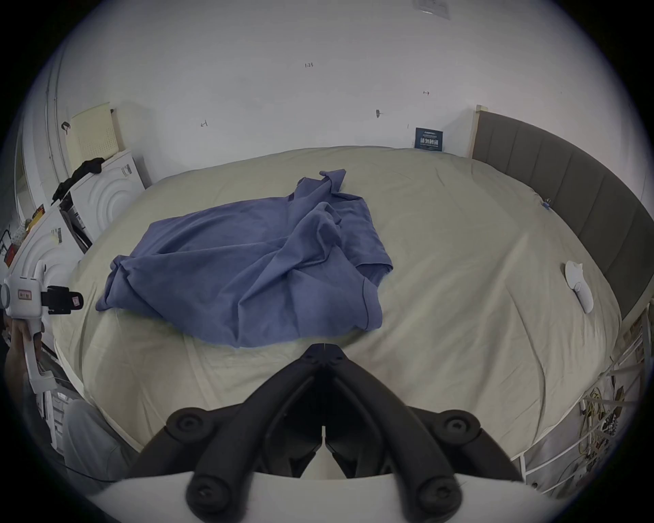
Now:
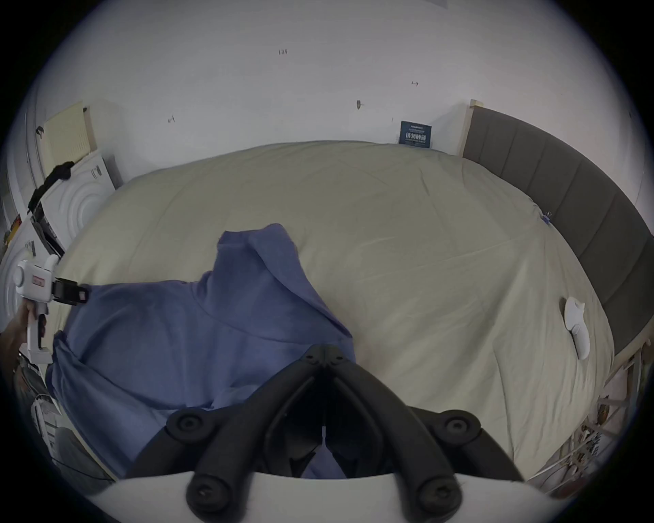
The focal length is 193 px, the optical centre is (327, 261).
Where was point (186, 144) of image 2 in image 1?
[218, 147]
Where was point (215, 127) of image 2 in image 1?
[247, 133]
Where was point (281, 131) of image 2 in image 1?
[309, 138]
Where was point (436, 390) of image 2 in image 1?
[468, 308]
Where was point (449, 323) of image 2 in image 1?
[469, 266]
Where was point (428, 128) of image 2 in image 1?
[440, 133]
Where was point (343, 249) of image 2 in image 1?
[385, 219]
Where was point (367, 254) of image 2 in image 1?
[403, 222]
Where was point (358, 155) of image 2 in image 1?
[382, 157]
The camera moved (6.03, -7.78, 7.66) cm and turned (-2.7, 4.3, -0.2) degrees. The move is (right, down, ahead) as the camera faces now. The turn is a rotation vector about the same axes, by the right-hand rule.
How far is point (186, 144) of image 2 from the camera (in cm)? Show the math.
Match in image 1: (218, 147)
Lens distortion: too large to triangulate
Depth ≈ 73.1 cm
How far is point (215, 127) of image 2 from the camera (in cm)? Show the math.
Match in image 1: (247, 133)
Lens distortion: too large to triangulate
Depth ≈ 70.7 cm
